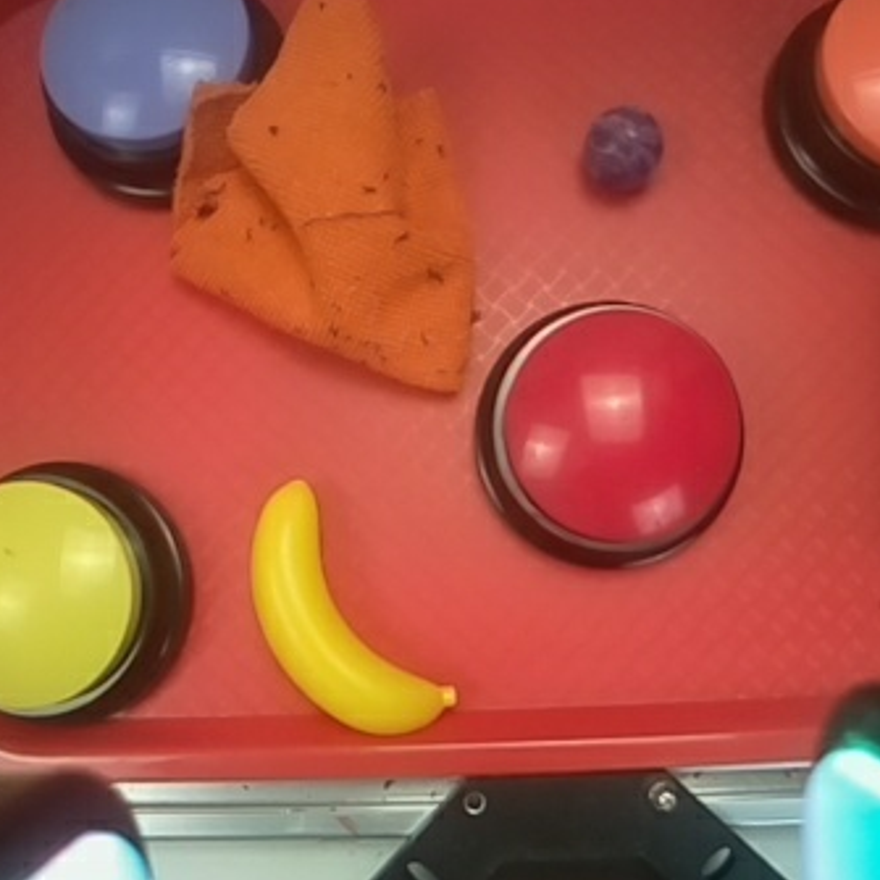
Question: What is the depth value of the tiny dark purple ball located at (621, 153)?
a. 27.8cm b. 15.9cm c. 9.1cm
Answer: a.

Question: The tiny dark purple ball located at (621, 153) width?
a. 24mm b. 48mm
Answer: a.

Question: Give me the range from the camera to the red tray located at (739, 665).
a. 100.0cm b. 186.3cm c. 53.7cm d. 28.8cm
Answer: d.

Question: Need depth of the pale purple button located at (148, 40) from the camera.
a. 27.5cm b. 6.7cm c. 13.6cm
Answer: a.

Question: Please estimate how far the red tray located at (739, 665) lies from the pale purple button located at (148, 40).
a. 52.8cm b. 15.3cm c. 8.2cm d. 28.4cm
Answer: d.

